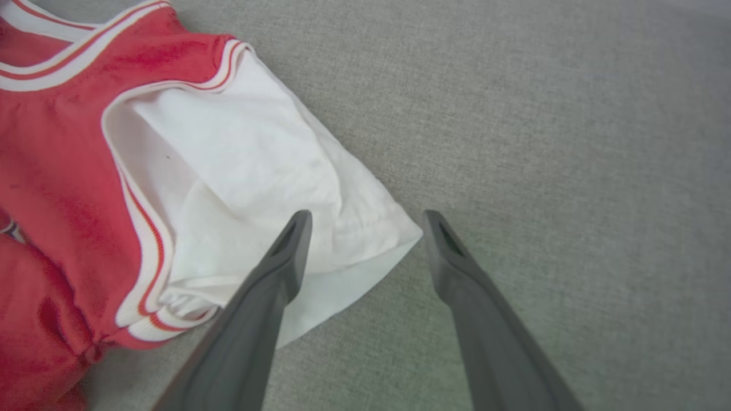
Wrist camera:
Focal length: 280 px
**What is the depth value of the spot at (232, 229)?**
10.7 cm

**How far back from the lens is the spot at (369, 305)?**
11.7 cm

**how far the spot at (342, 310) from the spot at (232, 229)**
5.6 cm

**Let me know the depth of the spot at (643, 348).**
10.9 cm

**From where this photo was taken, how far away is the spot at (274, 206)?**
10.7 cm

